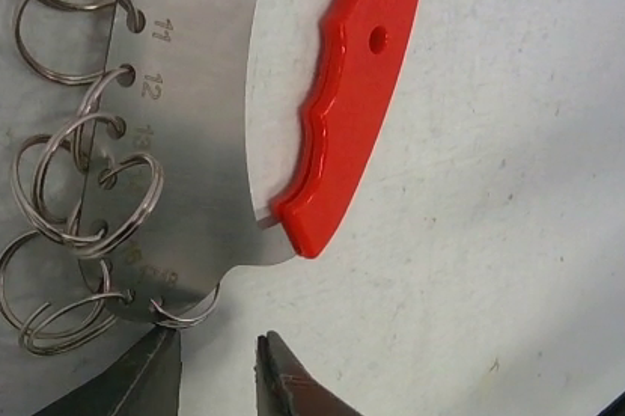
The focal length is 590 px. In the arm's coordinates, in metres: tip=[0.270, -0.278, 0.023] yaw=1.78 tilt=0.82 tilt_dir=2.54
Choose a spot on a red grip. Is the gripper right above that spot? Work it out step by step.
Red grip: at (366, 24)
Going straight down, the gripper lands at: (198, 329)
Offset right in the picture ≈ 0.047 m
Offset up in the picture ≈ 0.075 m
Picture right, in the arm's axes = (cos(yaw), sin(yaw)) = (cos(1.78), sin(1.78)) = (-0.208, 0.978)
Picture up, in the arm's axes = (-sin(yaw), cos(yaw)) = (-0.978, -0.208)
Move = offset right × picture right + offset up × picture up = 0.047 × (-0.208, 0.978) + 0.075 × (-0.978, -0.208) = (-0.083, 0.030) m
New position = tip + move = (0.270, -0.278) + (-0.083, 0.030) = (0.187, -0.248) m
Distance to move = √((-0.083)² + 0.030²) = 0.088 m
Lined up (within 0.02 m)? 0.088 ≥ 0.02, so no
